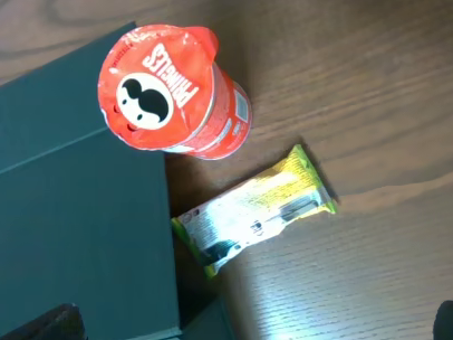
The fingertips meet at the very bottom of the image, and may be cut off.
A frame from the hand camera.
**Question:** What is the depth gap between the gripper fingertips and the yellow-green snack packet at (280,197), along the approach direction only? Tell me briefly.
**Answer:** Around 6.6in forward.

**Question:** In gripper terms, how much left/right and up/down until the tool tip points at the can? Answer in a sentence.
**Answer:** Translate 1.7in left and 1.3in up.

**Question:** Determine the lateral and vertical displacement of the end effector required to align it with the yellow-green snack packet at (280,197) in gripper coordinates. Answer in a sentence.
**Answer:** Go 0.7in right and 1.5in down.

